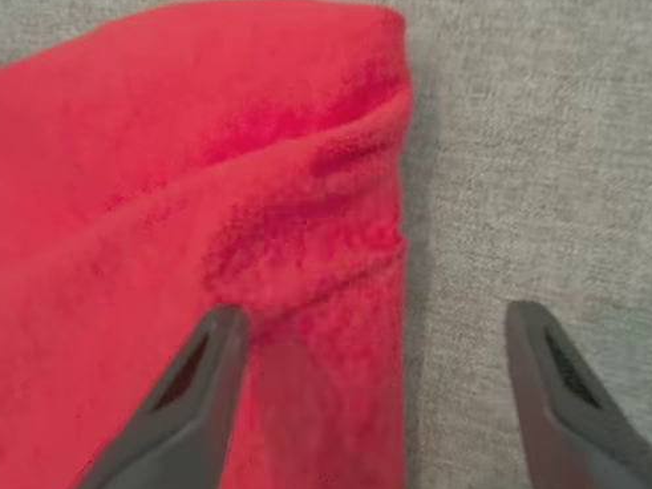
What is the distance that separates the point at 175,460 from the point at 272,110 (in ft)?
0.277

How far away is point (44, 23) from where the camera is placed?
6.96 inches

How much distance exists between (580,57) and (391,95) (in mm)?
38

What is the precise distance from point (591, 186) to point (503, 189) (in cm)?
1.7

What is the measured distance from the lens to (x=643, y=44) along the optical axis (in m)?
0.123

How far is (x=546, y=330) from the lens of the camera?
0.098 metres

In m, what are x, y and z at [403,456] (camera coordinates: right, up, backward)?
(0.016, -0.045, -0.137)

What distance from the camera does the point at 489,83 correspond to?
13.3 centimetres

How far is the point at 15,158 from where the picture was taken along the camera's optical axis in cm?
17.0

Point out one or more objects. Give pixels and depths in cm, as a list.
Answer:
- red cloth [4, 324]: 16.5 cm

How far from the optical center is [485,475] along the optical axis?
13.2cm

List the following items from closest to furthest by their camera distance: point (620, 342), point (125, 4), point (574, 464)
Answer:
point (574, 464) → point (620, 342) → point (125, 4)

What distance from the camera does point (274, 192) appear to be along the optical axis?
0.136m

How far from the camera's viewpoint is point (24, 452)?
0.536 ft

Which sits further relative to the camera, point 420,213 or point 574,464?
point 420,213

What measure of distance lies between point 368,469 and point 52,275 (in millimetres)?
89

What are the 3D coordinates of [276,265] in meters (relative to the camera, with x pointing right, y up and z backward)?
(-0.011, -0.005, -0.142)

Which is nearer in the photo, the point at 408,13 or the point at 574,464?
the point at 574,464
